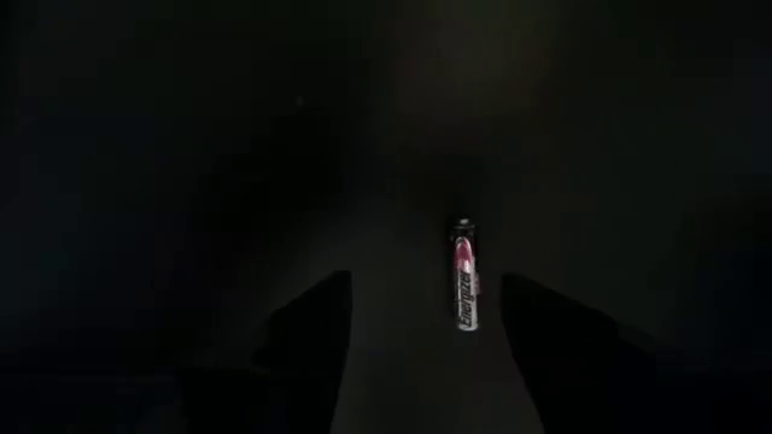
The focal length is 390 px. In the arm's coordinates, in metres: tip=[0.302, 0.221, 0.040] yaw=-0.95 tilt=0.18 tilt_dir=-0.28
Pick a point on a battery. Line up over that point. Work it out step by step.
Battery: at (465, 277)
Going straight down, the gripper lands at: (403, 251)
Offset right in the image ≈ 0.023 m
Offset up in the image ≈ -0.010 m
Image right, in the arm's axes = (cos(yaw), sin(yaw)) = (cos(-0.95), sin(-0.95)) = (0.582, -0.813)
Image up, in the arm's axes = (-sin(yaw), cos(yaw)) = (0.813, 0.582)
Move = offset right × image right + offset up × image up = 0.023 × (0.582, -0.813) + (-0.010) × (0.813, 0.582) = (0.005, -0.025) m
Target = tip + move = (0.302, 0.221) + (0.005, -0.025) = (0.307, 0.196) m
Length of the move = √(0.005² + (-0.025)²) = 0.025 m
Lined up already (within 0.02 m)? 0.025 ≥ 0.02, so no
